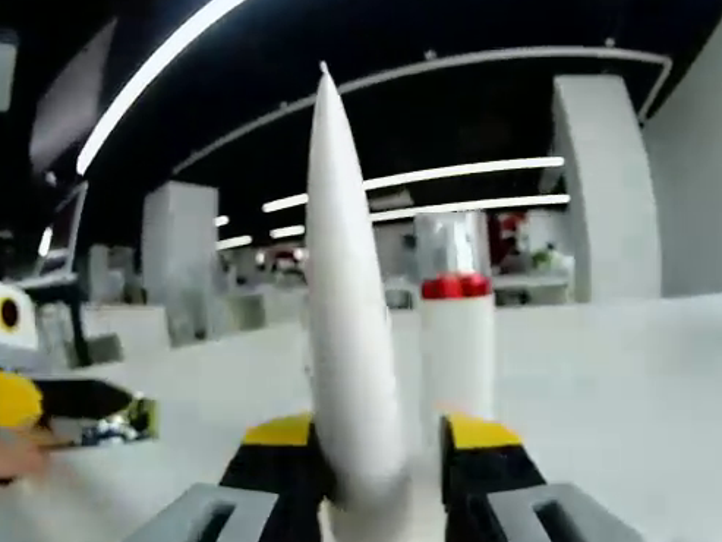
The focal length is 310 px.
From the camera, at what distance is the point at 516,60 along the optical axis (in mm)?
2034

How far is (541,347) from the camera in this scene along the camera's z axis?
42.5 centimetres

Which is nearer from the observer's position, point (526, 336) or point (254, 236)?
point (526, 336)

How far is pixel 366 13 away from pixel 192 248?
377.3 centimetres

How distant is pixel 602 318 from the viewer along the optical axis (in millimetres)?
536

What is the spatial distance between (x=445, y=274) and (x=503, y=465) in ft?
0.348

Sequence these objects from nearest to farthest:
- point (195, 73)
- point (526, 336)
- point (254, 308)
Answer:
point (526, 336) → point (195, 73) → point (254, 308)

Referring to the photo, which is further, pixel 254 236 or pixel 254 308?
pixel 254 236

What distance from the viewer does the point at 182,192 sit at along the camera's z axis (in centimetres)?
408.1

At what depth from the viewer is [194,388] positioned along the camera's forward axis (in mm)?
365

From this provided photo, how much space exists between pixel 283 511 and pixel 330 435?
0.031 meters

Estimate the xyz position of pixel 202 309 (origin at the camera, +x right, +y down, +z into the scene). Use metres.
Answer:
(-2.062, 0.485, 3.668)

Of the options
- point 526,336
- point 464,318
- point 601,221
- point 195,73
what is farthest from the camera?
point 195,73

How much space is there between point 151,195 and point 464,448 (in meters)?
5.345

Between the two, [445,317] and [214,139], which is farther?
[214,139]

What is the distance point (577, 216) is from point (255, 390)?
9.171ft

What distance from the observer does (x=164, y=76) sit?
2170 mm

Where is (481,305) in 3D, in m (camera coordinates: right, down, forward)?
(0.061, 0.017, 0.149)

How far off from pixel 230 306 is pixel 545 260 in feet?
14.517

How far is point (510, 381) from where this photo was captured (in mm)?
314

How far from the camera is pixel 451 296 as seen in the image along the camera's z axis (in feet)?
0.503

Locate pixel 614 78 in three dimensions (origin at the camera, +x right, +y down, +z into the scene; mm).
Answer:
(2217, -1784, 1680)

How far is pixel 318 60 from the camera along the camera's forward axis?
2.344 meters
